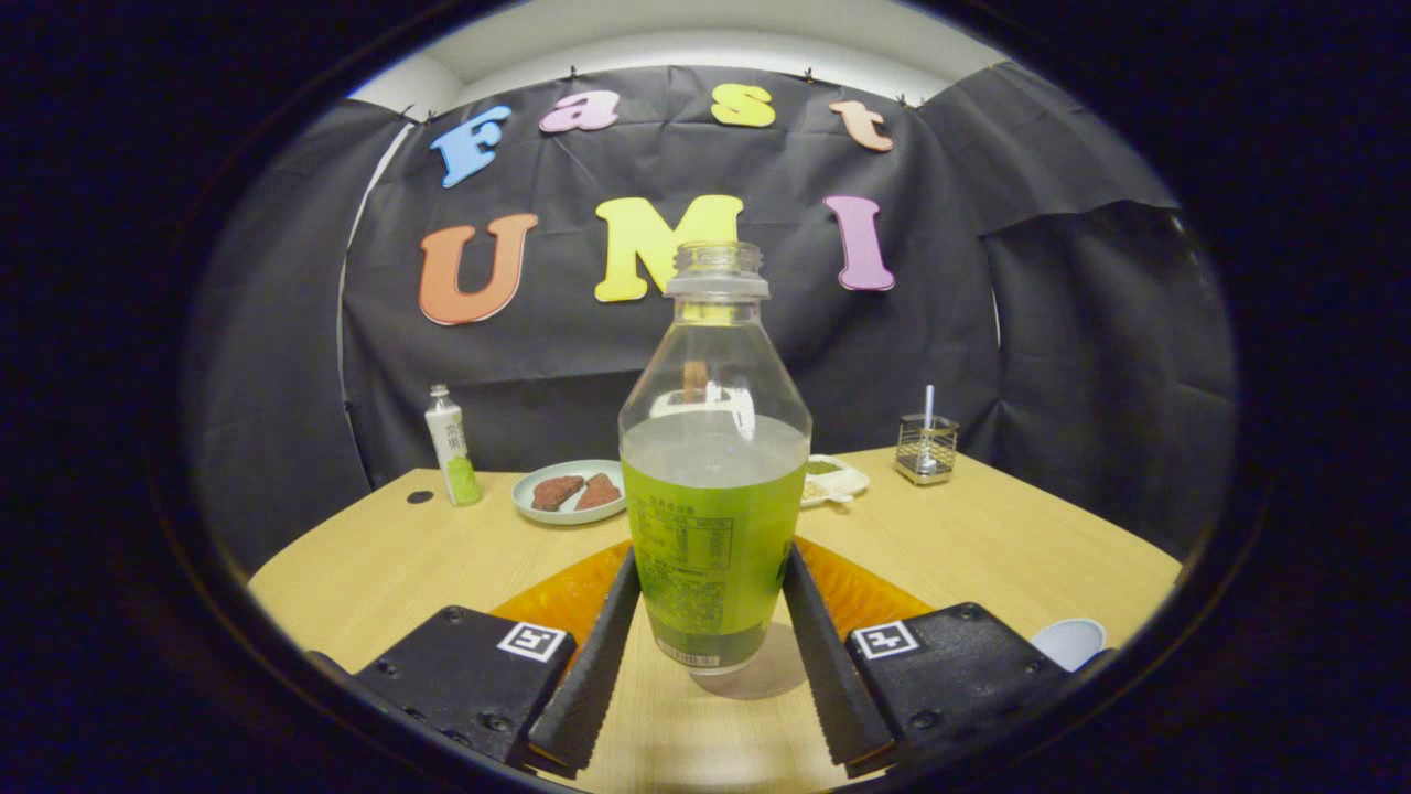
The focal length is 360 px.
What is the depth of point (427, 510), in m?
0.393
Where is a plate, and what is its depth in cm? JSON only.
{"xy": [560, 516], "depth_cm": 39.7}
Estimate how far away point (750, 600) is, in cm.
11.0
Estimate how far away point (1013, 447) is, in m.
0.744
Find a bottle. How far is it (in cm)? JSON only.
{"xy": [712, 420], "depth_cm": 9.9}
